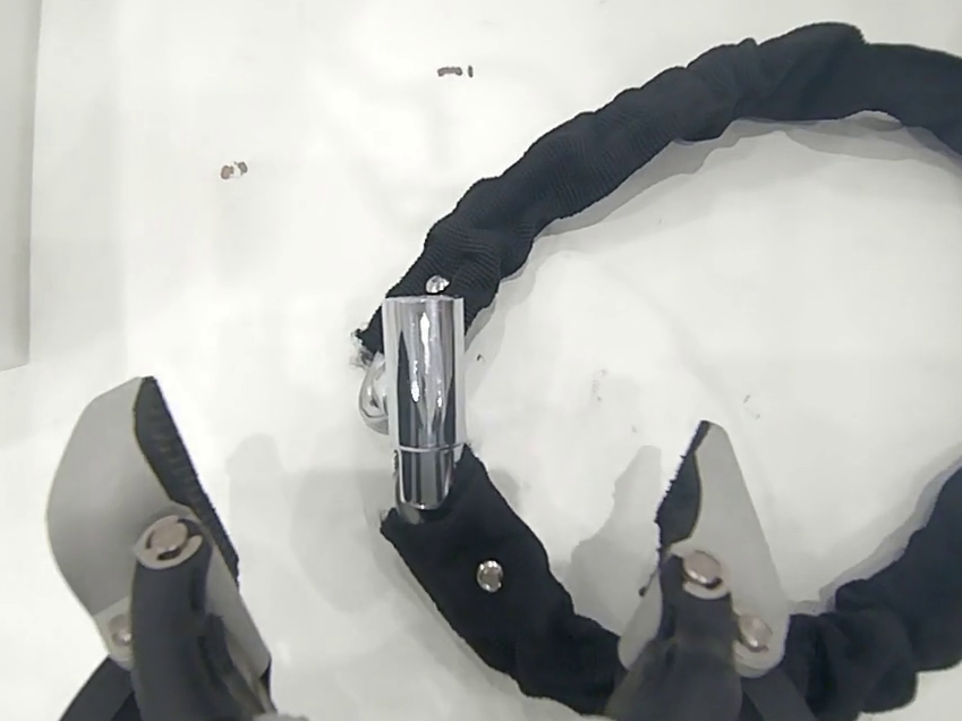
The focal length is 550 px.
How wide does the hand have to open to take the chrome cylinder? Reply in plain English.
0.017 m, roughly.
How far is the chrome cylinder from me, looking through this camera? Reply in plain English.
Estimated at 0.120 m.
Length of the chrome cylinder? Reply in plain English.
around 0.047 m
